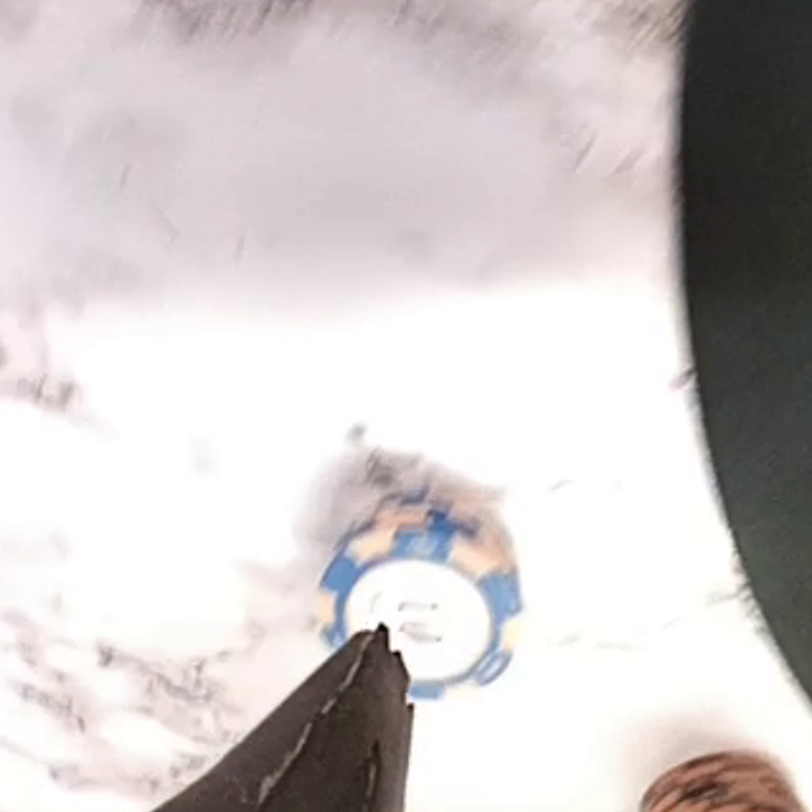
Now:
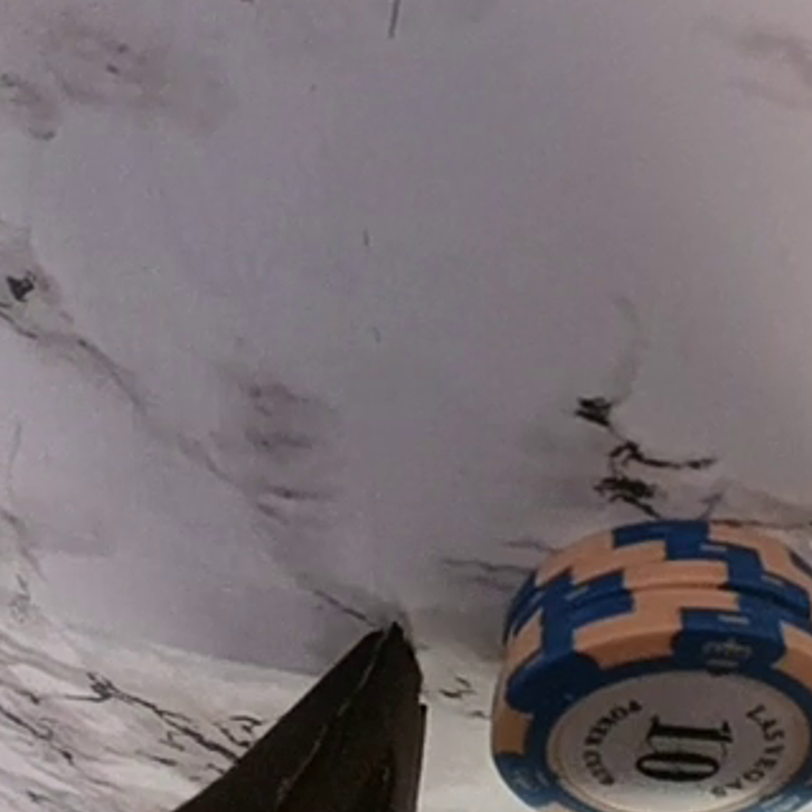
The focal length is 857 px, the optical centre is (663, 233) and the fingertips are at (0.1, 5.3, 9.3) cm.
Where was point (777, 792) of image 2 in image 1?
[484, 656]
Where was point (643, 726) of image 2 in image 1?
[395, 603]
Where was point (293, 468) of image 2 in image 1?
[218, 483]
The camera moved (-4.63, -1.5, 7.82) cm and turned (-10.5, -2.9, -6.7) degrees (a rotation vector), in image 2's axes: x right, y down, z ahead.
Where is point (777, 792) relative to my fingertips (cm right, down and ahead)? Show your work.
Match in image 1: (484, 656)
Lens distortion: too large to triangulate
Depth by eye: about 8.3 cm
Right of the camera: about 1.3 cm
Down from the camera: about 6.4 cm
Offset = (right, down, depth) - fingertips = (1.3, 6.4, 8.3) - (0.1, 5.3, 9.3) = (1.2, 1.1, -1.0) cm
If I closed now, would that point be between the fingertips? yes
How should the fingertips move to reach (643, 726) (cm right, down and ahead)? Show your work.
Match in image 1: (395, 603)
Lens distortion: large, but it mostly cancels out here
Corrected for the turn = (395, 603) rotated by (10.5, 2.9, 6.7) degrees = (426, 397)
Disparity in y = 397 - 726 = -329 px
Pixels from centre = 397 - 233 = 164 px
Depth = (focal length * move down - pixels from centre * move ahead) / disparity = (857 * (-1.5) - 164 * 7.82) / (-329) = (-1285.5 - 1282.48) / (-329) = -2567.98 / (-329) = 7.8 cm
Right of the camera: about -0.2 cm
Down from the camera: about 5.1 cm
Offset = (right, down, depth) - fingertips = (-0.2, 5.1, 7.8) - (0.1, 5.3, 9.3) = (-0.3, -0.2, -1.5) cm
If I closed now, would that point be between the fingertips? yes
